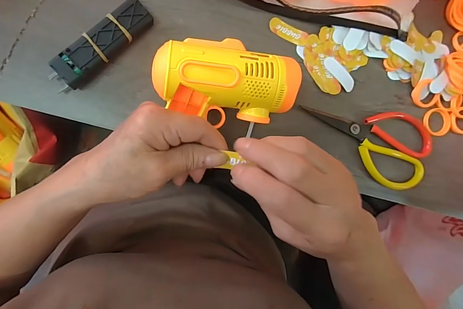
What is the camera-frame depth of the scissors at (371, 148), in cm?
32.4
